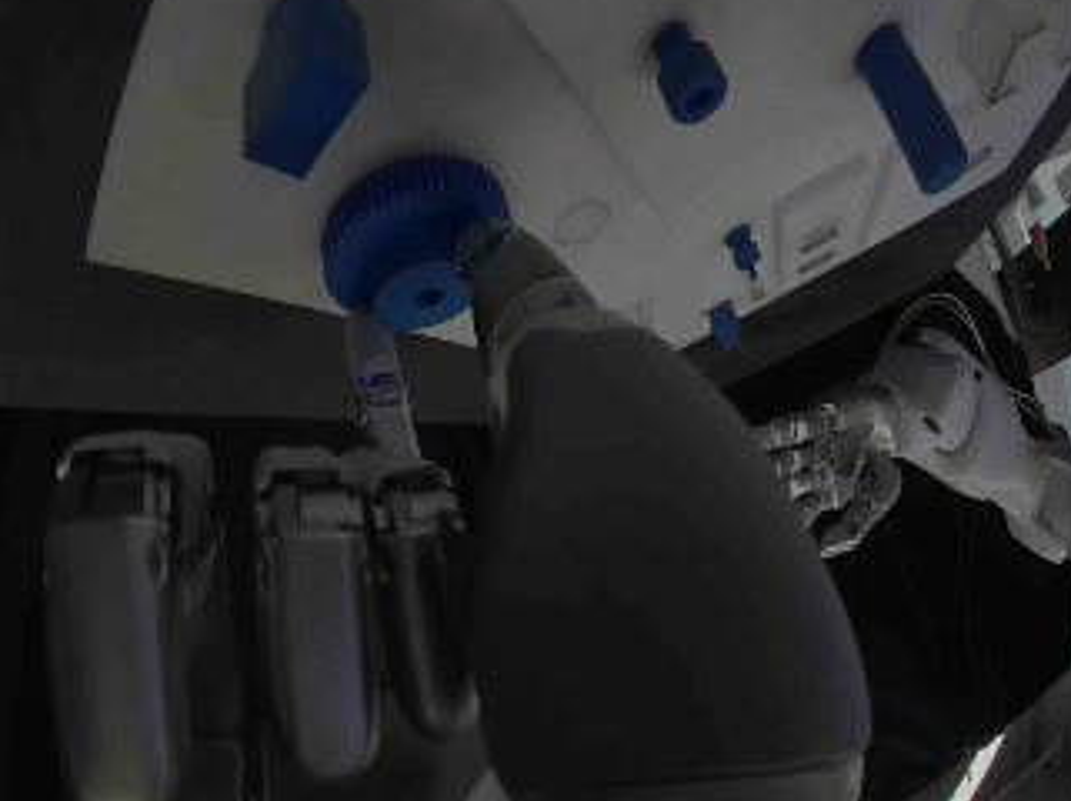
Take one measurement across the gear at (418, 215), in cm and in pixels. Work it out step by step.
True span ≈ 4.9 cm
Edge pixels: (373, 314), (447, 153)
Span in the image = √((447 − 373)² + (314 − 153)²) = 177 px
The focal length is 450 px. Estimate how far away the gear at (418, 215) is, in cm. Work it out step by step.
Distance = focal length × true span ÷ span in the image = 450 × 4.9 ÷ 177 = 12.5 cm
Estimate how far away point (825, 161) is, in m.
0.16
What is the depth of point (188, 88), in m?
0.07
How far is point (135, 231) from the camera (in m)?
0.10
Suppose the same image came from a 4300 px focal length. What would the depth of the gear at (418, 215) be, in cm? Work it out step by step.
Distance = focal length × true span ÷ span in the image = 4300 × 4.9 ÷ 177 = 119.0 cm
